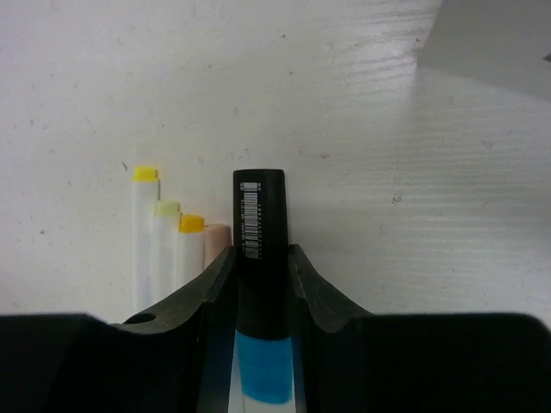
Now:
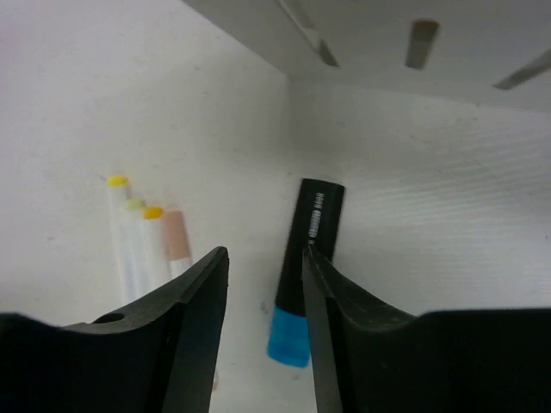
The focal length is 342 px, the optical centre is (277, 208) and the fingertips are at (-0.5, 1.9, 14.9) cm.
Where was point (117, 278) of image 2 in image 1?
[129, 299]
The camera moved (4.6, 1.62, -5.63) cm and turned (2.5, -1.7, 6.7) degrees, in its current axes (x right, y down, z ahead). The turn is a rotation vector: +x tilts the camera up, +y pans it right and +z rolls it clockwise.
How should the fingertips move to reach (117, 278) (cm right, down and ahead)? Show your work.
In image 1: (129, 299)
Lens distortion: small
Without the rotation = (129, 299) rotated by (-2.5, 1.7, -6.7) degrees = (151, 330)
Parallax in y = 330 - 278 = 52 px
Pixels from centre = 330 - 208 = 122 px
Depth = (focal length * move down - pixels from centre * move ahead) / parallax = (342 * 1.62 - 122 * (-5.63)) / 52 = (554.04 - (-686.86)) / 52 = 1240.9 / 52 = 23.9 cm
Right of the camera = (x - centre x) * depth / focal length = (117 - 277) * 23.9 / 342 = -11.2 cm
Down from the camera = (y - centre y) * depth / focal length = (278 - 208) * 23.9 / 342 = 4.9 cm
Offset = (right, down, depth) - fingertips = (-11.2, 4.9, 23.9) - (-0.5, 1.9, 14.9) = (-10.7, 3.0, 9.0) cm
Between the fingers? no
